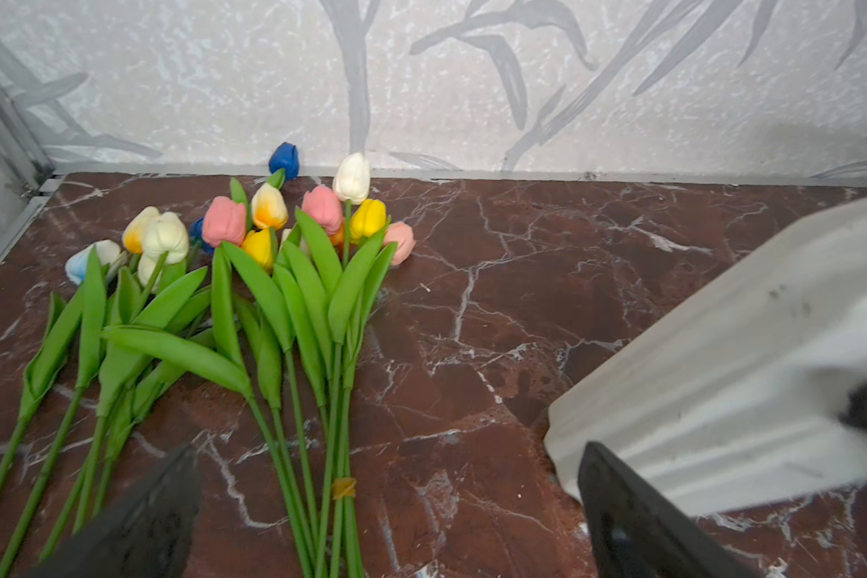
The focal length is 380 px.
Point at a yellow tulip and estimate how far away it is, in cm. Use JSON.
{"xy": [370, 218], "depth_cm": 34.2}
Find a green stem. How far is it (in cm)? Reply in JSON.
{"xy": [23, 419], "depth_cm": 26.2}
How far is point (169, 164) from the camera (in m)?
0.481
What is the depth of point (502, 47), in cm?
41.9
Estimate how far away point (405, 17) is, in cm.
39.1
